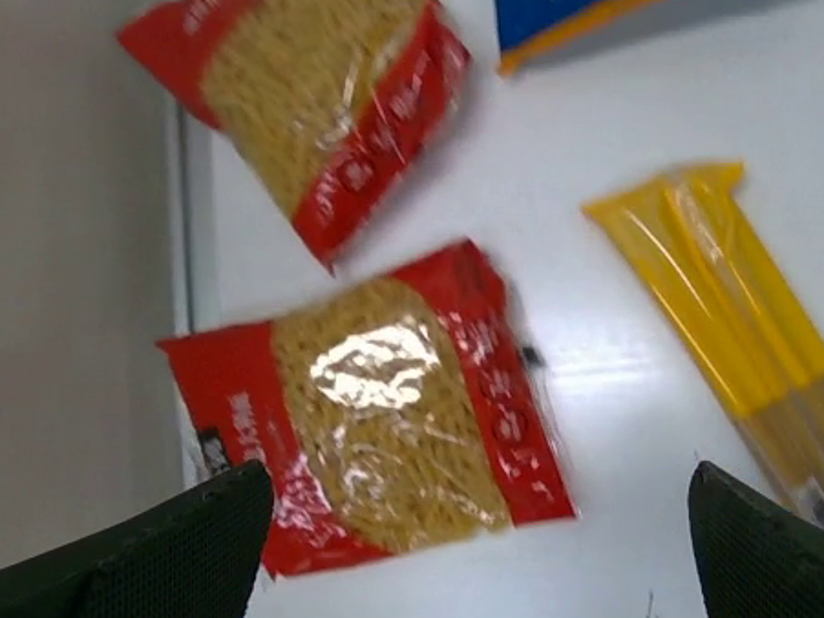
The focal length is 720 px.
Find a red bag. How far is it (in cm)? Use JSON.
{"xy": [384, 404], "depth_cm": 41.4}
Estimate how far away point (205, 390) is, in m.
0.429
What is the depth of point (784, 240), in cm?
41.6
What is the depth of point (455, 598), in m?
0.448
